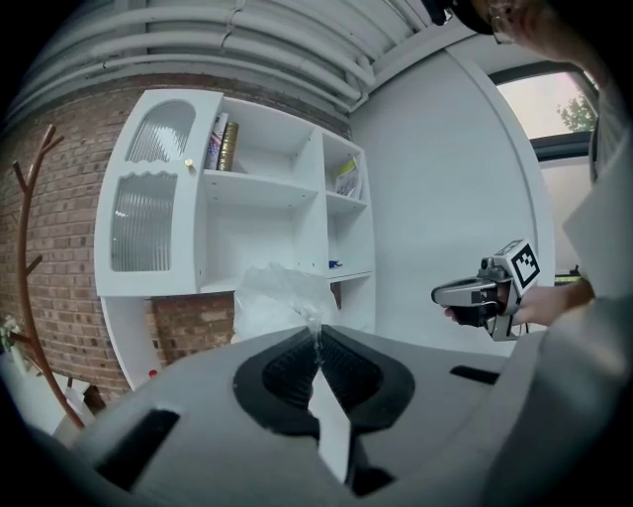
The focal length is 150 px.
Tell me how far into the scene point (257,164) sits, measured from the camera. 62.7cm
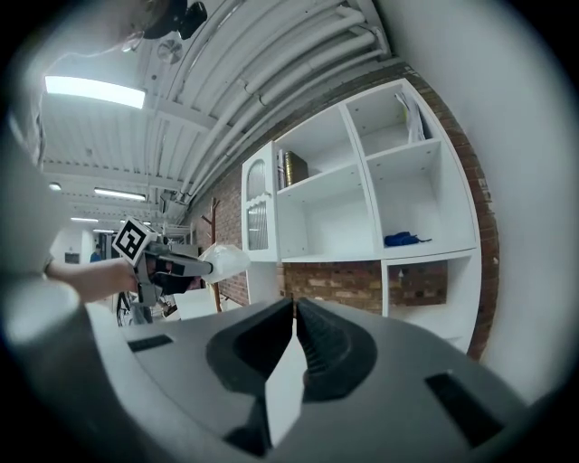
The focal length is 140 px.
Tell me how far into the scene point (318,342) sits, measured from the camera. 7.2cm
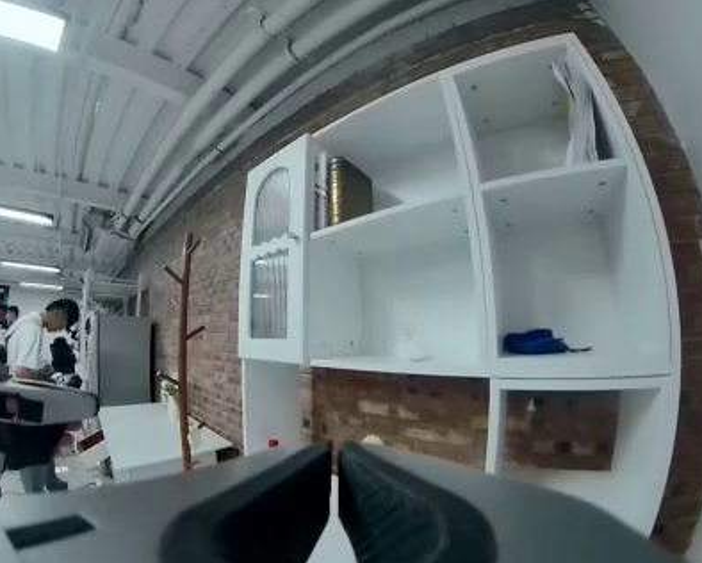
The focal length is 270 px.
Tell me how far into the scene point (505,113) sits, measured from the camera. 60.4cm
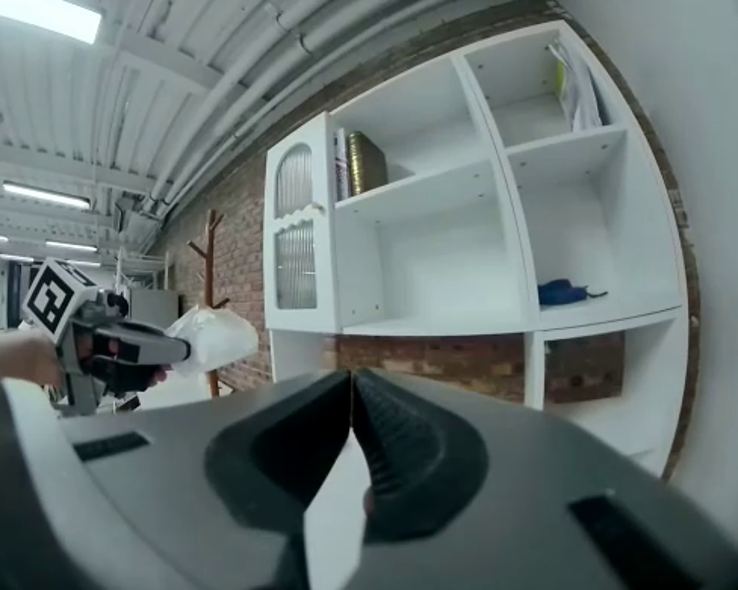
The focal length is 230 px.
Tell me how far into the scene point (271,197) sits, measured from the camera. 67.5cm
